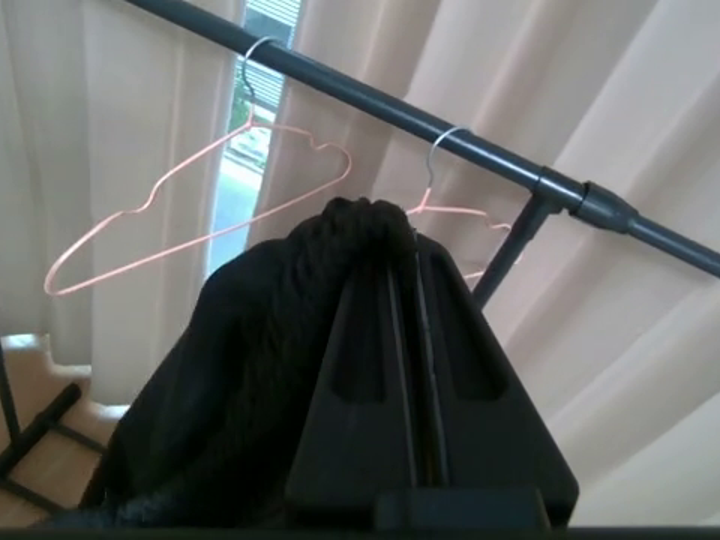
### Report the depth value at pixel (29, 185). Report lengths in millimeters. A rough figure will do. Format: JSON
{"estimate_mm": 1018}

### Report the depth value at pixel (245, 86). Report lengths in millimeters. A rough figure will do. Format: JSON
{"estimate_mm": 694}

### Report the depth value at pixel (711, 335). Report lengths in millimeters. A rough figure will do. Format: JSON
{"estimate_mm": 652}

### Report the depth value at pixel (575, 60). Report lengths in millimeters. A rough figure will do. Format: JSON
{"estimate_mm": 529}

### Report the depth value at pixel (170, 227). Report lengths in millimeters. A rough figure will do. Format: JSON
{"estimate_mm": 939}

